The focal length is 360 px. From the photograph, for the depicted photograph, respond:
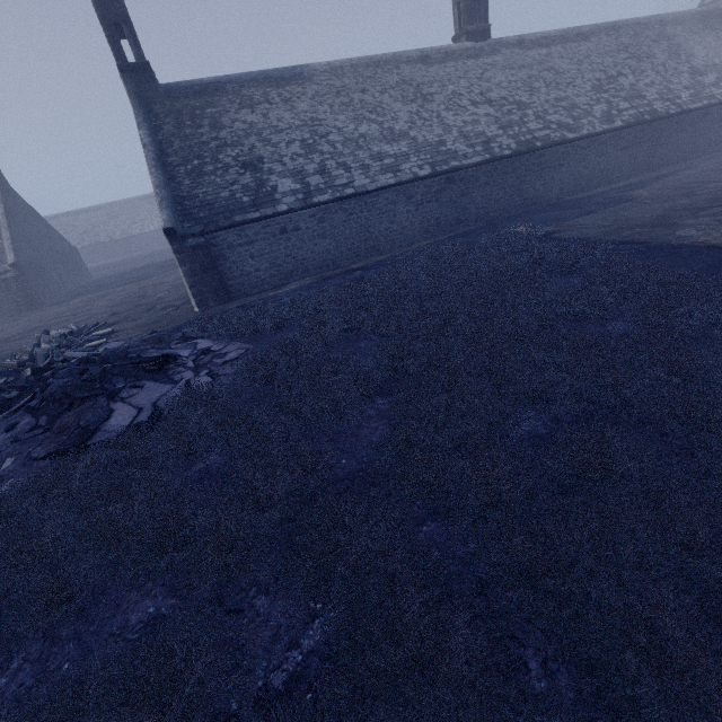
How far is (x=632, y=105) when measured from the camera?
20.7 metres

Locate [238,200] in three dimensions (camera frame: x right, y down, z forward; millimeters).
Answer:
(-4975, -6534, 14672)

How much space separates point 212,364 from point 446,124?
1703 centimetres

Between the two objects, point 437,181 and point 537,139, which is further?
point 537,139

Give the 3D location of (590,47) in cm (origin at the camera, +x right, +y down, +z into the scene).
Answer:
(1473, -2008, 2316)

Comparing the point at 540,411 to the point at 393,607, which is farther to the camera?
the point at 540,411

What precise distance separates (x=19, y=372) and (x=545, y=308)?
50.2 feet

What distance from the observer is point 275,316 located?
432 inches

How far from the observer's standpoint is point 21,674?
3.38 meters

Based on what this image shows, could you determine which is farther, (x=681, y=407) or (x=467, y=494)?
(x=681, y=407)

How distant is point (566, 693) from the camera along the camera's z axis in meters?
2.49

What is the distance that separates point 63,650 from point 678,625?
5.16 meters

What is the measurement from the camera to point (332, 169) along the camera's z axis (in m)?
16.0

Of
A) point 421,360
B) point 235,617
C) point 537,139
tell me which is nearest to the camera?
point 235,617

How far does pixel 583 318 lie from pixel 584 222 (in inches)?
387

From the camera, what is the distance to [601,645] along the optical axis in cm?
230

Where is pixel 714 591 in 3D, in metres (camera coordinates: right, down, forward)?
(2.48, 1.62, 2.54)

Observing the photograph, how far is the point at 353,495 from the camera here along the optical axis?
13.9 feet

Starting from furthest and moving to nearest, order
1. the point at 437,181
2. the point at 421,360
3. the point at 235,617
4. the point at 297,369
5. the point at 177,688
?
1. the point at 437,181
2. the point at 297,369
3. the point at 421,360
4. the point at 235,617
5. the point at 177,688

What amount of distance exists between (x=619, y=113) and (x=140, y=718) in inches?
1139

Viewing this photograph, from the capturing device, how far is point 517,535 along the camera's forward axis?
3.17 metres

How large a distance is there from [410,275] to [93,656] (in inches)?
440

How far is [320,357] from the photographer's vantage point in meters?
7.94
